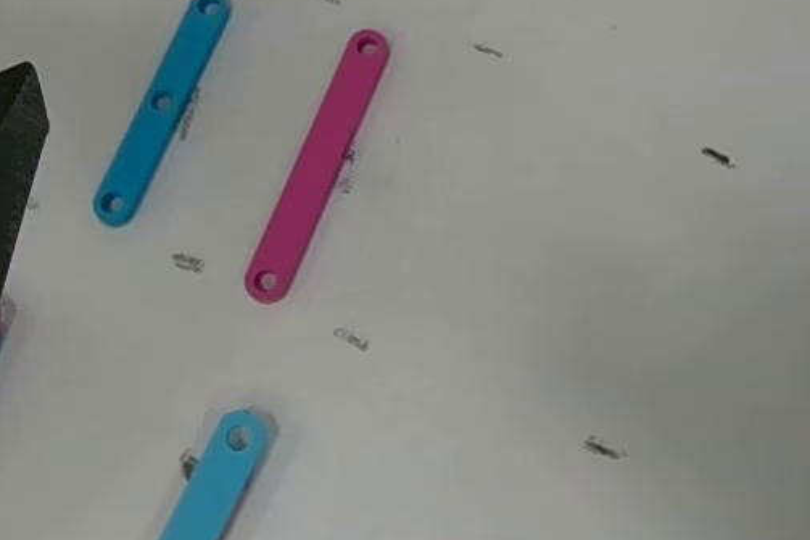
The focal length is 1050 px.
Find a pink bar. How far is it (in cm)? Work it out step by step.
Pixel: (305, 195)
Endpoints: (259, 301), (375, 31)
Apparent span = √((375 − 259)² + (301 − 31)²) = 294 px
Actual span ≈ 12.9 cm
Distance = focal length × actual span ÷ apparent span = 1050 × 12.9 ÷ 294 = 46.1 cm
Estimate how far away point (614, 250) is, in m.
0.419
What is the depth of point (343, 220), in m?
0.439
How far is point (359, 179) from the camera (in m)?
0.446
